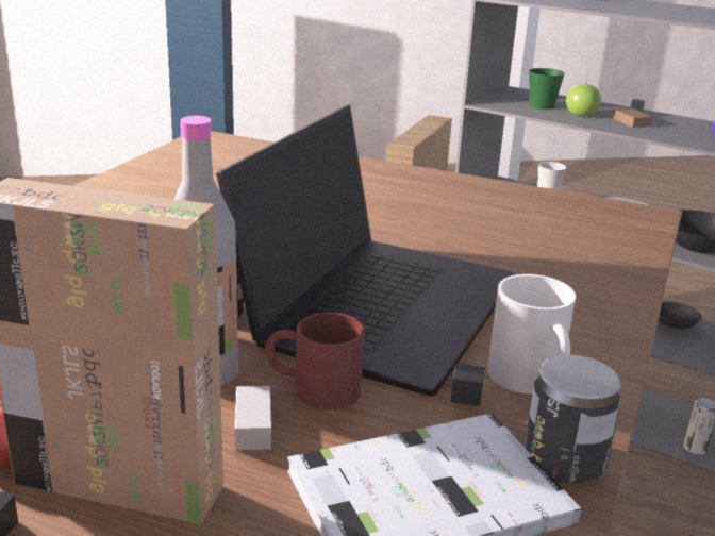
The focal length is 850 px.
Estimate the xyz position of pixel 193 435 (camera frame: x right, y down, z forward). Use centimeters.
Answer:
(-14.0, 14.3, 72.1)

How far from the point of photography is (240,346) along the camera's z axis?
104.6 cm

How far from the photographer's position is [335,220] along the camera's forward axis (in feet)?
3.995

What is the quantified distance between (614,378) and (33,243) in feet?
1.787

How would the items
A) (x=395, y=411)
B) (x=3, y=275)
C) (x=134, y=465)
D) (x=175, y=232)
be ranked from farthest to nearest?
(x=395, y=411) → (x=134, y=465) → (x=3, y=275) → (x=175, y=232)

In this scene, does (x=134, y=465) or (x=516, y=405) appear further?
(x=516, y=405)

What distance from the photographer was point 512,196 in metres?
1.565

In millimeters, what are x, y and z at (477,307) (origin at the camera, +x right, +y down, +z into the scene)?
(159, 53, 1139)

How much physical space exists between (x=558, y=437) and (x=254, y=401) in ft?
1.015

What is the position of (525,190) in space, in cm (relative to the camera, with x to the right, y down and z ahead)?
(31.2, -14.4, 159.4)

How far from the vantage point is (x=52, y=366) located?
726 millimetres

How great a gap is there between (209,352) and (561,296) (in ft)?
1.502

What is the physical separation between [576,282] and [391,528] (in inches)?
24.24

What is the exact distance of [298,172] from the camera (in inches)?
44.13

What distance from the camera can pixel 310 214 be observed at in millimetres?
1151

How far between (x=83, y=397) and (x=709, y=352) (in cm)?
167.9

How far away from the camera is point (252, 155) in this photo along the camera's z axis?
102.4 cm

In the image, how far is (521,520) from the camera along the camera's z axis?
2.511 ft

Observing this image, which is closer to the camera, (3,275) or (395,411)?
(3,275)

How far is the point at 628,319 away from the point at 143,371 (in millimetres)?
704

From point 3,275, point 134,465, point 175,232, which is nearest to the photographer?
point 175,232

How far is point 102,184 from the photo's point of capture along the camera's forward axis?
1.533 metres
